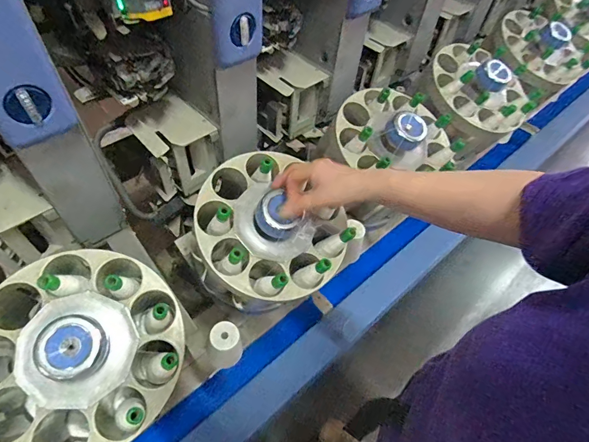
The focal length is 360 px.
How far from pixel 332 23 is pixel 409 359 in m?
1.225

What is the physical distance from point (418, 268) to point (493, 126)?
0.709m

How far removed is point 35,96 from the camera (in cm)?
40.8

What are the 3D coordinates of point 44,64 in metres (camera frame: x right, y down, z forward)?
(-0.293, -0.183, 0.399)

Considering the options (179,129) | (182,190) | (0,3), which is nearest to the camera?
(0,3)

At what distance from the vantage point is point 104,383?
415 mm

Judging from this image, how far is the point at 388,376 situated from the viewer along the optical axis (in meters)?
1.395

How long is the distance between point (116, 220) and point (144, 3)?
370mm

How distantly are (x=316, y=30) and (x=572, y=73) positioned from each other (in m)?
0.718

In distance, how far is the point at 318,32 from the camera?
2.602 ft

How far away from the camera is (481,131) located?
846 millimetres

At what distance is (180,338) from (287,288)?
168mm

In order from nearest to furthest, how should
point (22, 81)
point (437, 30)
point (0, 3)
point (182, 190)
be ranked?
point (0, 3) → point (22, 81) → point (182, 190) → point (437, 30)

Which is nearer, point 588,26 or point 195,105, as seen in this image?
point 195,105

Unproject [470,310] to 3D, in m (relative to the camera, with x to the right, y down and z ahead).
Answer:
(0.674, 0.343, 1.415)

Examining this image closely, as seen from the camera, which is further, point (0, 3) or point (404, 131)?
point (404, 131)

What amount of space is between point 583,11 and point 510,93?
1.632 ft

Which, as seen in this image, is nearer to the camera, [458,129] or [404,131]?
[404,131]

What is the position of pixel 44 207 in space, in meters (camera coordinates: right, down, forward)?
(-0.404, -0.021, 0.550)

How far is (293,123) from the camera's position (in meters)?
0.922

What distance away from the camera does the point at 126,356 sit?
43.5 cm

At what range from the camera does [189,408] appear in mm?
917

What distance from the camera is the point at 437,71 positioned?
2.745ft
